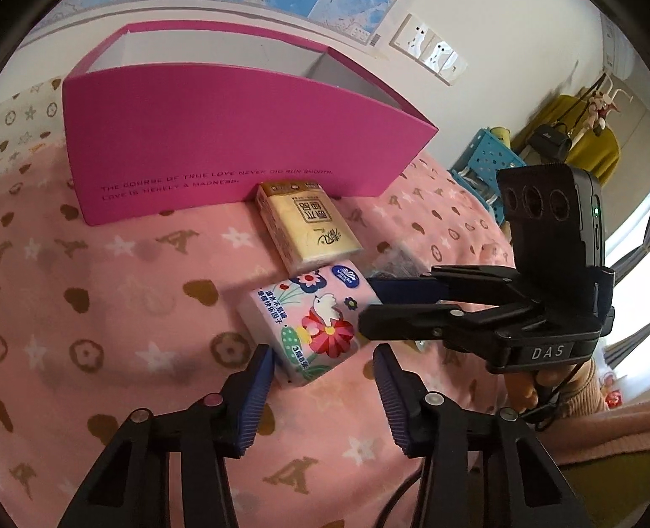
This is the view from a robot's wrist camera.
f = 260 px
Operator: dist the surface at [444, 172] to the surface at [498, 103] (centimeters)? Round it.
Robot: 51 centimeters
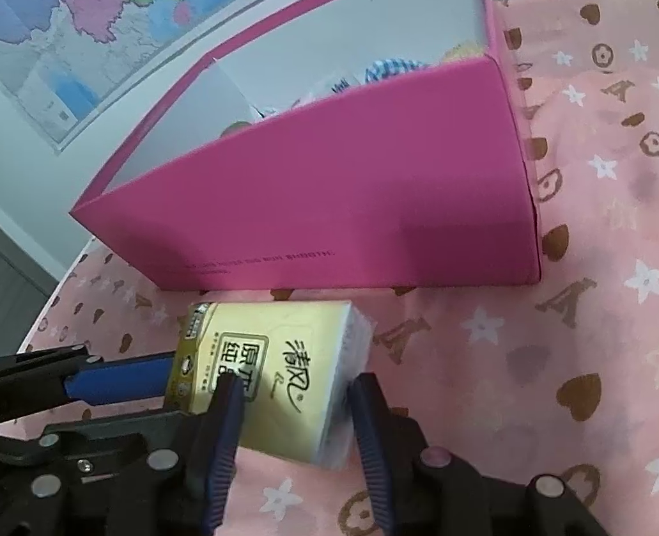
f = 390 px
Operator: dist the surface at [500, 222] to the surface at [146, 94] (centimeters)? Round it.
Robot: 54 centimeters
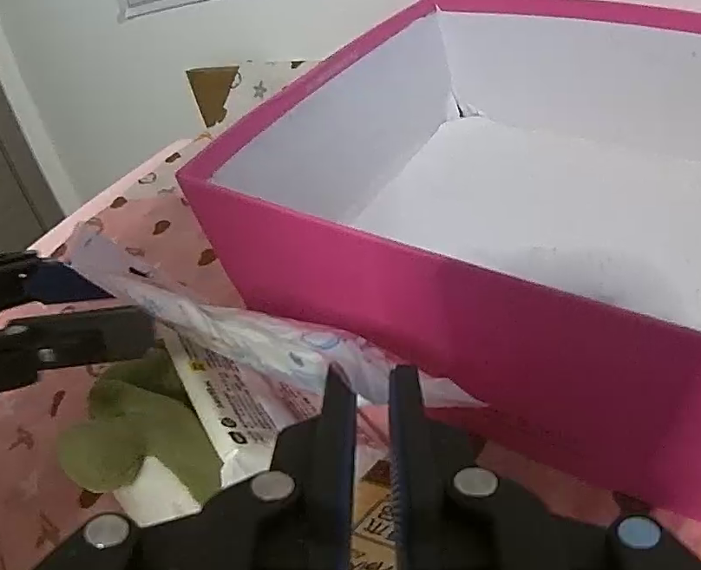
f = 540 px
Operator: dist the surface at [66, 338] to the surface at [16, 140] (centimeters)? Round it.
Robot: 140 centimeters
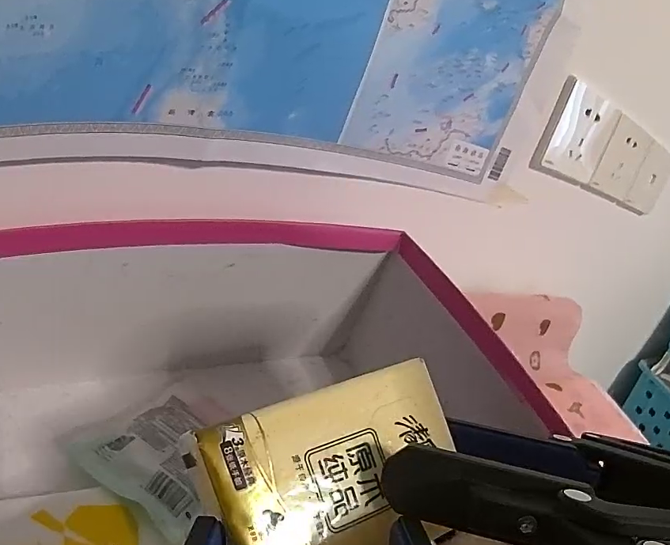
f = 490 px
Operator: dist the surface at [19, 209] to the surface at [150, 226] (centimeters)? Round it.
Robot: 8 centimeters
